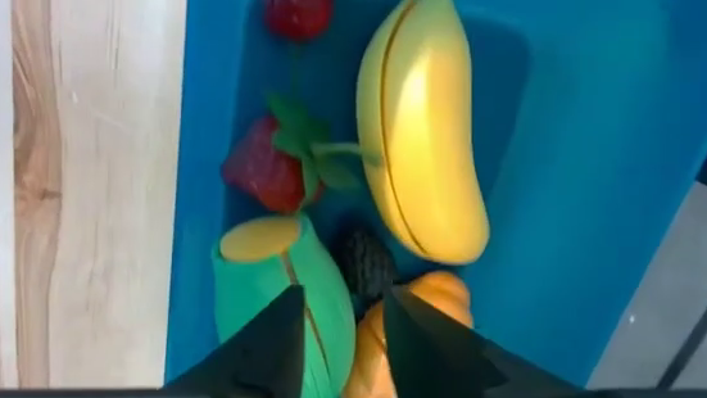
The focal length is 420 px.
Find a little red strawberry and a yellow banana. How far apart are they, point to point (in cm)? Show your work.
Little red strawberry: at (303, 21), depth: about 12.3 cm
Yellow banana: at (415, 72), depth: about 12.0 cm
Difference across the image: about 3.6 cm
Depth difference = 12.3 - 12.0 = 0.3 cm
Straight-line distance = sqrt(difference across the image^2 + depth difference^2) = sqrt(3.6^2 + 0.3^2) = 3.6 cm
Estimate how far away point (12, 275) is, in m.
0.157
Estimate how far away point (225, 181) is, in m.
0.138
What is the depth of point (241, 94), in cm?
14.4
